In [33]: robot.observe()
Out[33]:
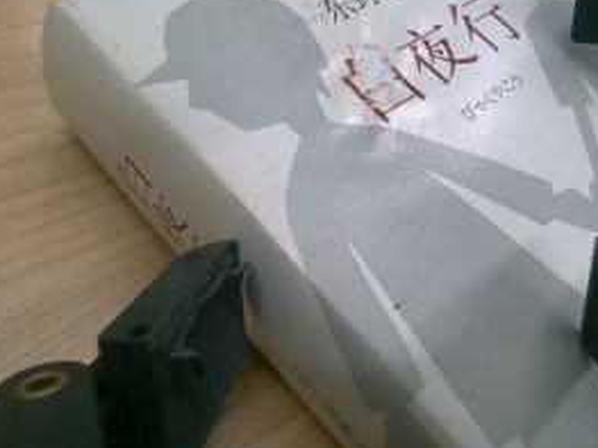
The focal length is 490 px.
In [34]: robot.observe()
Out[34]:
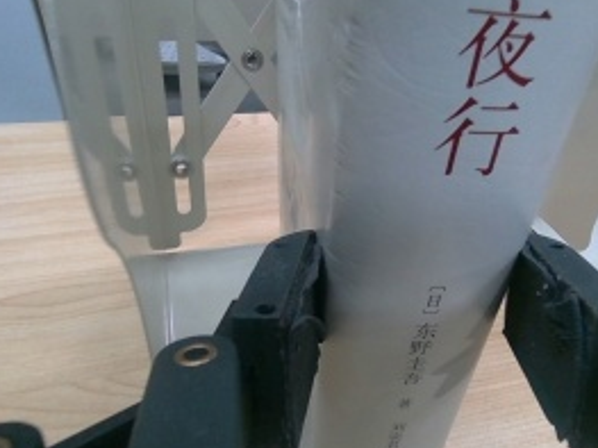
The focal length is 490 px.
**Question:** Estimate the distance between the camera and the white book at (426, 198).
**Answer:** Around 7.2 cm

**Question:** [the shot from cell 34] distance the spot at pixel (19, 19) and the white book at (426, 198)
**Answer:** Around 136.8 cm

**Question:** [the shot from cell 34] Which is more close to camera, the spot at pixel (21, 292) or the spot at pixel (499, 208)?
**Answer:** The spot at pixel (499, 208)

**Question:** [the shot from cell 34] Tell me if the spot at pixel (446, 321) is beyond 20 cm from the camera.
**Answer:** No

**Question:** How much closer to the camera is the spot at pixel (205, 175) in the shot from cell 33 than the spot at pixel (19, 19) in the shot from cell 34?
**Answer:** 110.3 cm

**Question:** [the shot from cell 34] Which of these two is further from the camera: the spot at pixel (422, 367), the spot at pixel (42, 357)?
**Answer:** The spot at pixel (42, 357)

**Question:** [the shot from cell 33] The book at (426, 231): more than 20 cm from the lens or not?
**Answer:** No

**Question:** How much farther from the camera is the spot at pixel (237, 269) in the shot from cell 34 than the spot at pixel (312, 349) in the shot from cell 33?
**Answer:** 16.8 cm

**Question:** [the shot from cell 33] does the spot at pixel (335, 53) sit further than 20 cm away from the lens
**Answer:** No

